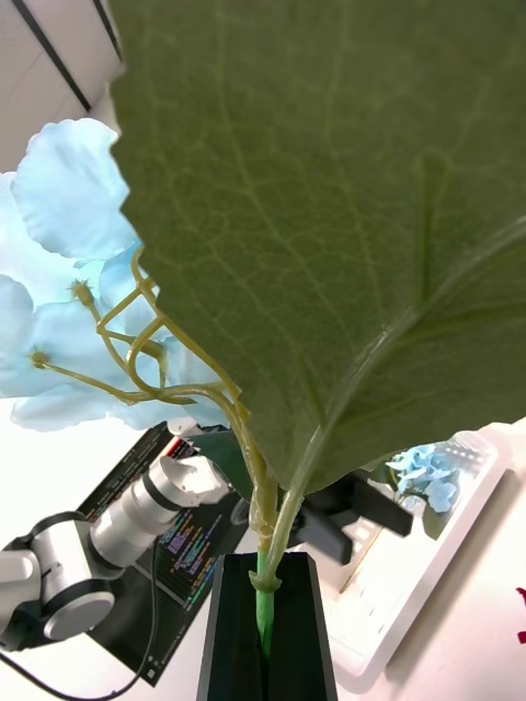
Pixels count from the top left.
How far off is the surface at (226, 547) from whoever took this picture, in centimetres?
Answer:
About 186.8 centimeters.
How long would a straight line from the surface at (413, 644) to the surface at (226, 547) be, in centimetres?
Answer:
About 148.2 centimeters.
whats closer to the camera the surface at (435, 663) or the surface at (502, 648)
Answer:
The surface at (502, 648).
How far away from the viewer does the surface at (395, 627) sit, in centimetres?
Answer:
About 50.7 centimeters.
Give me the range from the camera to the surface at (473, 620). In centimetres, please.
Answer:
About 45.1 centimeters.
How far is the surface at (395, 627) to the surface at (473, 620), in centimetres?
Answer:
About 9.6 centimeters.
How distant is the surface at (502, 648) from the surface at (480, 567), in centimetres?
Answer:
About 9.8 centimeters.
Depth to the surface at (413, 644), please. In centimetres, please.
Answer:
About 51.0 centimeters.
